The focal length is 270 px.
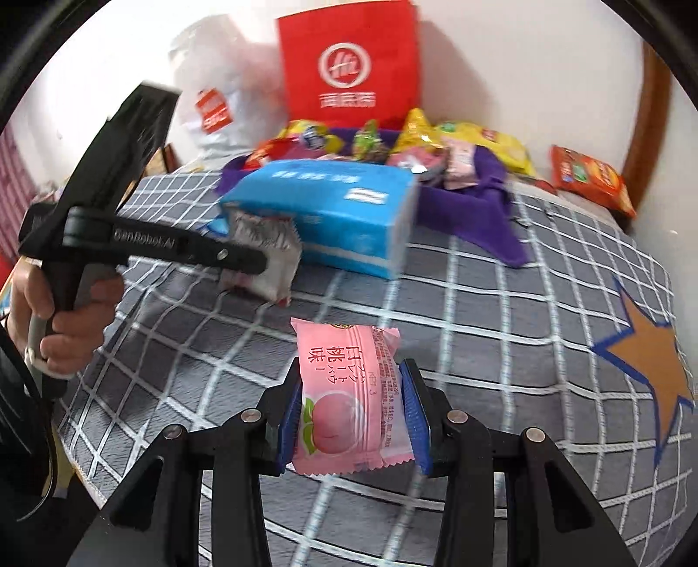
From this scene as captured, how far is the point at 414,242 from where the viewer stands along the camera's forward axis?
0.229 metres

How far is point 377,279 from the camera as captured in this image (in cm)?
20.2

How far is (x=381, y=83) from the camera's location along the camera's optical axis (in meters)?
0.319

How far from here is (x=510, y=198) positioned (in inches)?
9.05

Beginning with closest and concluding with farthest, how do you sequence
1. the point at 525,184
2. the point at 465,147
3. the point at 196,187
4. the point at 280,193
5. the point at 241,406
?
the point at 241,406, the point at 280,193, the point at 465,147, the point at 525,184, the point at 196,187

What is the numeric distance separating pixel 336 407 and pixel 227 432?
0.126ft

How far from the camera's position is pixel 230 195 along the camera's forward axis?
0.663 feet

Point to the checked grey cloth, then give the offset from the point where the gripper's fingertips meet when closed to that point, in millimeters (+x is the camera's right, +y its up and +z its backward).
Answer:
(501,327), offset (100, 15, -36)

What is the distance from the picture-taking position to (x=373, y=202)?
171 millimetres

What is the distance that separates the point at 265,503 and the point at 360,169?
9.36 inches

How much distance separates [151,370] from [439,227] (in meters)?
0.271

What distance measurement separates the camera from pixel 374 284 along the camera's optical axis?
0.653 ft

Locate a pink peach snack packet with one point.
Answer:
(349, 401)

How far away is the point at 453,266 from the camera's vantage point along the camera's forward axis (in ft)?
0.681

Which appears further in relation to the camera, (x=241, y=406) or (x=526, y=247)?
(x=526, y=247)

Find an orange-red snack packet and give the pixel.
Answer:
(588, 179)

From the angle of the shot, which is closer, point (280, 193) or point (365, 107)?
point (280, 193)

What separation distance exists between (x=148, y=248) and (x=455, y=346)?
183 mm

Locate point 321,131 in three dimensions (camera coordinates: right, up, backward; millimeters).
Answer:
(-44, 217, -306)

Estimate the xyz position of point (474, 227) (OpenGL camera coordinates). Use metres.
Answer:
(0.107, 0.061, -0.217)

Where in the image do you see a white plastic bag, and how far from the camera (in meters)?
(214, 109), 0.380 meters
